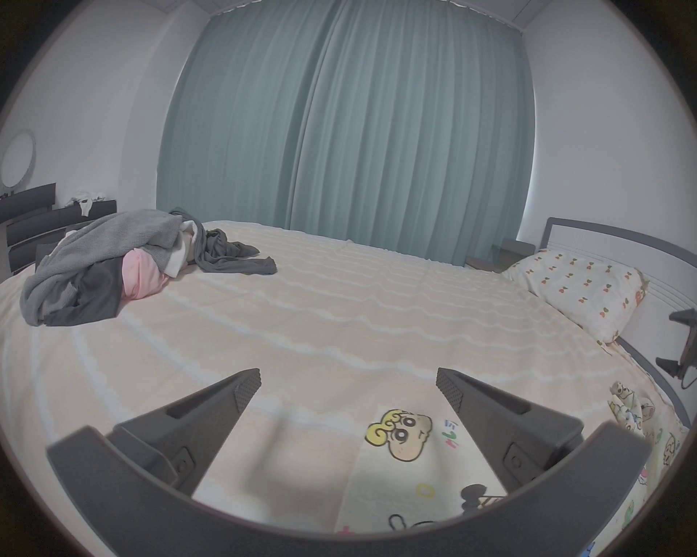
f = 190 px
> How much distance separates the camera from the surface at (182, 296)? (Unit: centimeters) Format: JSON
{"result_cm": 22.6}
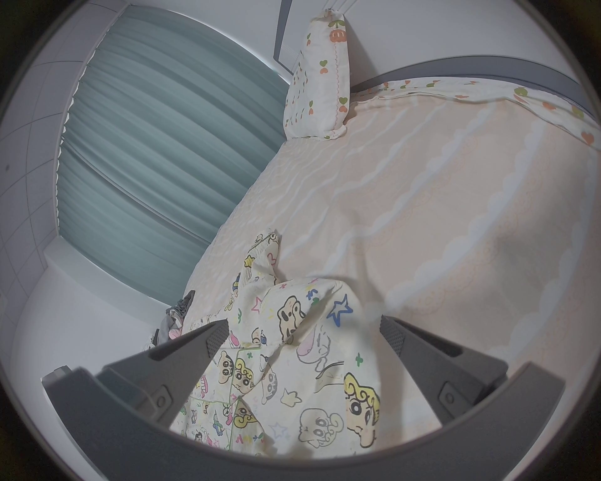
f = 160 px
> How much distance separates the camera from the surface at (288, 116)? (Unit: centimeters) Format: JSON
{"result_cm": 70.6}
